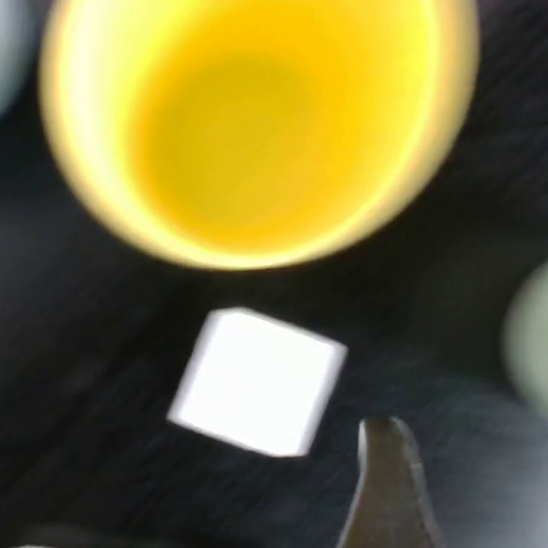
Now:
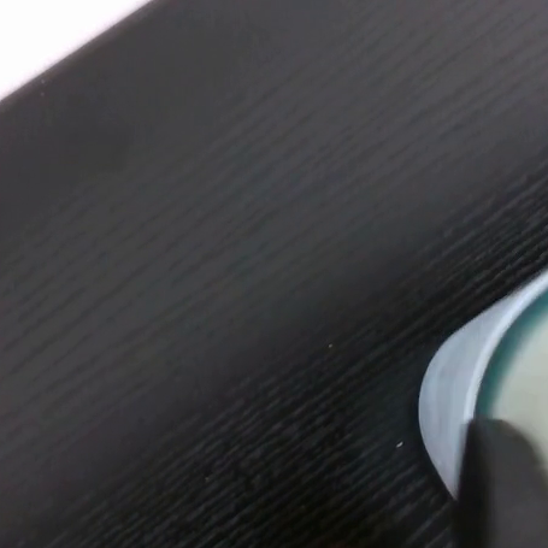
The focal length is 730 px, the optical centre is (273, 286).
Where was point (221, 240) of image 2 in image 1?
out of view
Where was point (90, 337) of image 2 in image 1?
out of view
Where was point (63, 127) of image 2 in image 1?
out of view
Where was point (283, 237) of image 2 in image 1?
out of view
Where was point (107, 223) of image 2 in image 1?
out of view
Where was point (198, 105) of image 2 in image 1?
out of view
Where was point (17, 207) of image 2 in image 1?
out of view
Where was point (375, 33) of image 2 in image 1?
out of view
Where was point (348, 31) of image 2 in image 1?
out of view
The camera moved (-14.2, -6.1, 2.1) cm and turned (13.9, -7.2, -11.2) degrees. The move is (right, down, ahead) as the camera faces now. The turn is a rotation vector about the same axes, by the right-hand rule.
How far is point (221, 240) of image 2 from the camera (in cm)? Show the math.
Match in image 1: out of view, so can't triangulate
Depth by eye ≈ 25.7 cm
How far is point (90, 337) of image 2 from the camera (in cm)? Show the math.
Match in image 1: out of view, so can't triangulate
Depth by eye ≈ 24.7 cm
